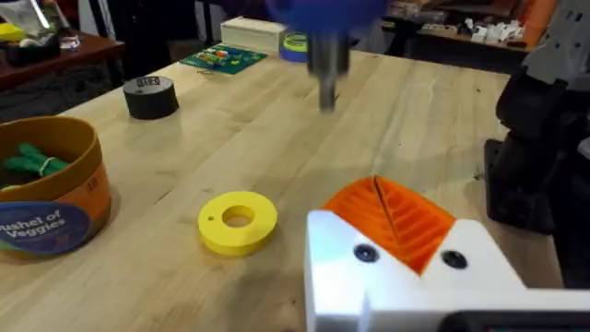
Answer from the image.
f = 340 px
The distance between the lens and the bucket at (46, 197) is 301 mm.
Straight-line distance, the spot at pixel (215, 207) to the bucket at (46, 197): 160 mm.
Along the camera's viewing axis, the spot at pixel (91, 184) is 338 mm out.
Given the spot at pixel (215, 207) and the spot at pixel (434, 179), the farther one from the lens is the spot at pixel (434, 179).
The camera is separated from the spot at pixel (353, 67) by 836 mm.
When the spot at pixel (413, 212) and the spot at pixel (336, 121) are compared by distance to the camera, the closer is the spot at pixel (413, 212).
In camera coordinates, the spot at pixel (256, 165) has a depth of 487 mm.
